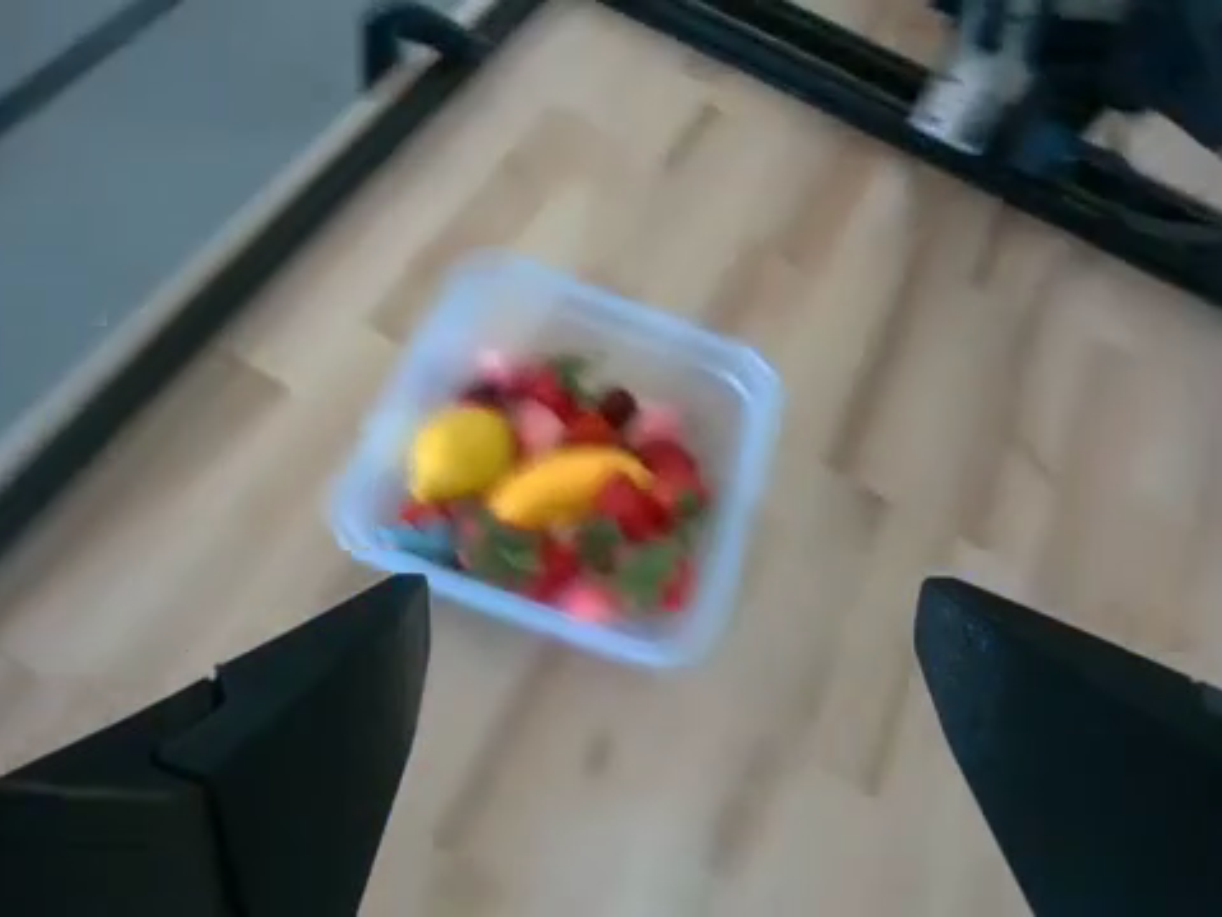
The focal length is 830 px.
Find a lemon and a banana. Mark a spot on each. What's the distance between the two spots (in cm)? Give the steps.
Lemon: at (456, 454), depth ≈ 41.1 cm
Banana: at (574, 480), depth ≈ 40.8 cm
Offset across the image ≈ 6.0 cm
Depth offset = 41.1 − 40.8 = 0.3 cm
Total distance = √(offset across the image² + depth offset²) = √(6.0² + 0.3²) = 6.0 cm
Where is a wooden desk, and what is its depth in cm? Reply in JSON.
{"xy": [1055, 411], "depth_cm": 57.1}
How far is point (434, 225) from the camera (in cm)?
52.8
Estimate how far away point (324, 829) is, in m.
0.076
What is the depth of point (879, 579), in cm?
46.3
